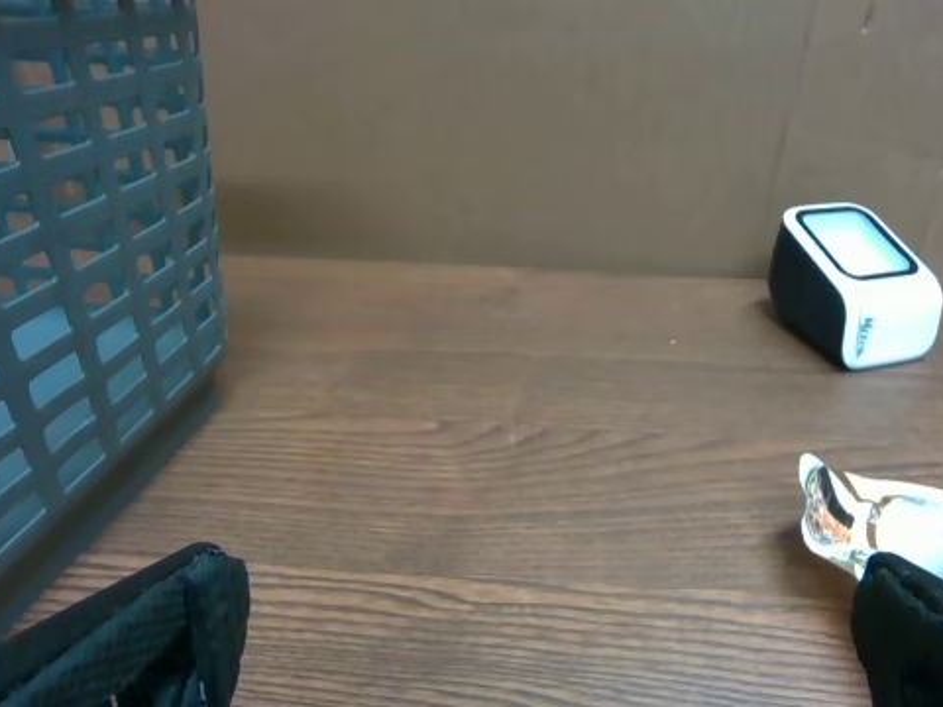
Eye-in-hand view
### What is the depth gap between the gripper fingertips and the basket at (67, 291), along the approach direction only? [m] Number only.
0.171

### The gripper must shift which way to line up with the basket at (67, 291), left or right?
left

